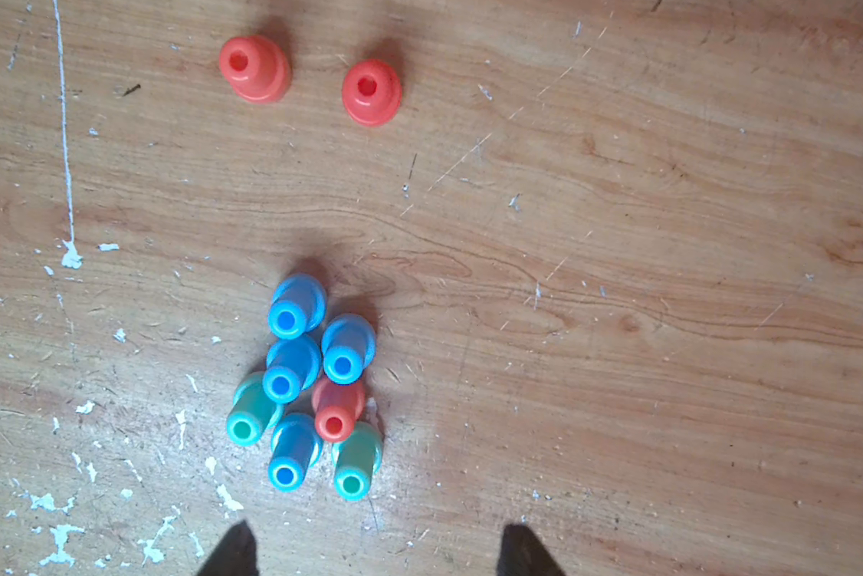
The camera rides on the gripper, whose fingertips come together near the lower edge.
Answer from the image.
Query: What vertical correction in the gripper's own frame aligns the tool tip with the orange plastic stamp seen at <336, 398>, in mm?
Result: 70 mm down
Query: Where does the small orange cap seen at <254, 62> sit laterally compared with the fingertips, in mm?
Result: 51 mm to the left
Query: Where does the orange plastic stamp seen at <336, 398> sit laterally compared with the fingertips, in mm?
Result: 22 mm to the left
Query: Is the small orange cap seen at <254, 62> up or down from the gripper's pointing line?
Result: up
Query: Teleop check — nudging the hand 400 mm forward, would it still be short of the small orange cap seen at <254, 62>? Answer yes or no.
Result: no
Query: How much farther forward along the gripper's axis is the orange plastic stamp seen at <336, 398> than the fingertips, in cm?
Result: ~12.4 cm
